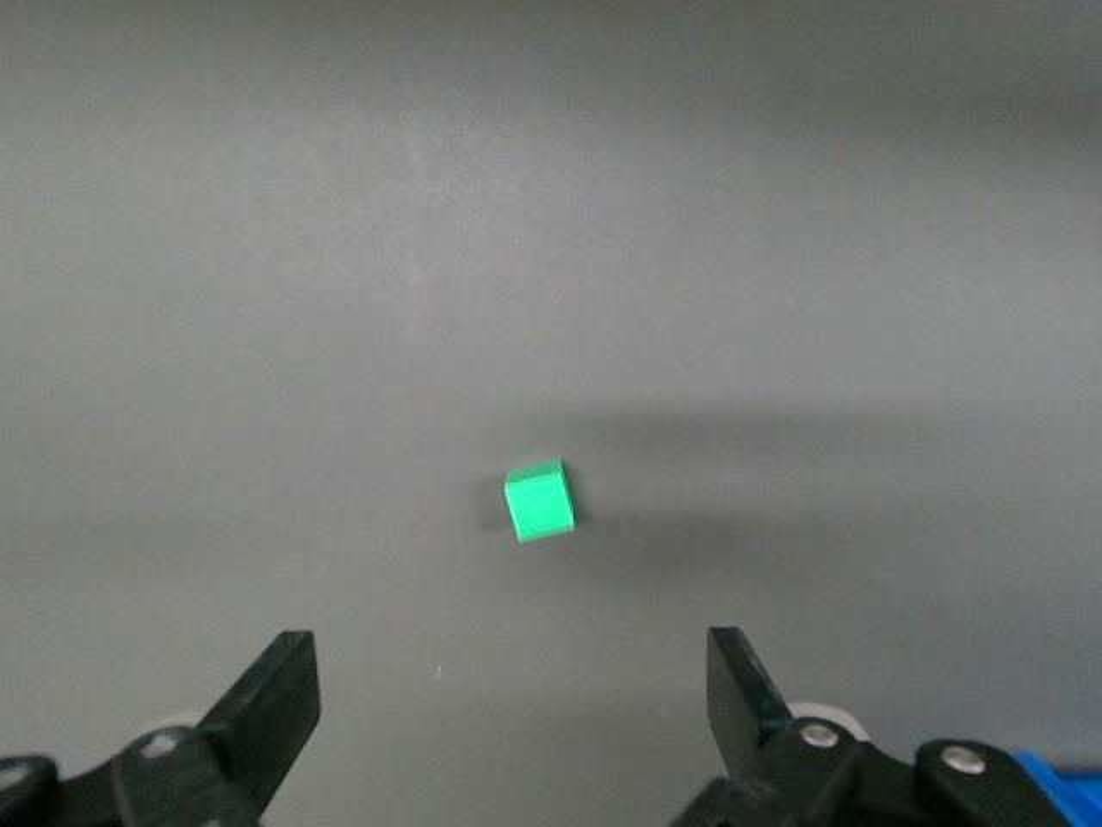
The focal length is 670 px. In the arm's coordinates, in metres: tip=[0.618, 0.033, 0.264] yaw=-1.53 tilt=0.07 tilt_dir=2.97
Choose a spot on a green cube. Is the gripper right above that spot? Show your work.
Green cube: at (538, 491)
Where the gripper would land: (546, 453)
Offset right in the picture ≈ -0.005 m
Offset up in the picture ≈ -0.017 m
Picture right, in the arm's axes = (cos(yaw), sin(yaw)) = (cos(-1.53), sin(-1.53)) = (0.041, -0.999)
Picture up, in the arm's axes = (-sin(yaw), cos(yaw)) = (0.999, 0.041)
Move = offset right * picture right + offset up * picture up = -0.005 * (0.041, -0.999) + (-0.017) * (0.999, 0.041) = (-0.017, 0.004) m
New position = tip + move = (0.618, 0.033) + (-0.017, 0.004) = (0.601, 0.037) m
Length of the move = sqrt((-0.017)^2 + 0.004^2) = 0.017 m
Lined up (within 0.02 m)? 0.017 < 0.02, so yes
